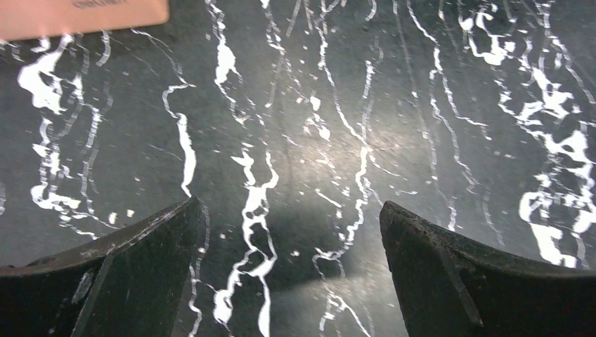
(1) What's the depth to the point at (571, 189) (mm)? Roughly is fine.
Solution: 205 millimetres
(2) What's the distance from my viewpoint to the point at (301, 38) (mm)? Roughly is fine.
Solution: 211 millimetres
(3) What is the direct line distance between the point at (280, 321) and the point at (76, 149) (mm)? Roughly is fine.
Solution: 176 millimetres
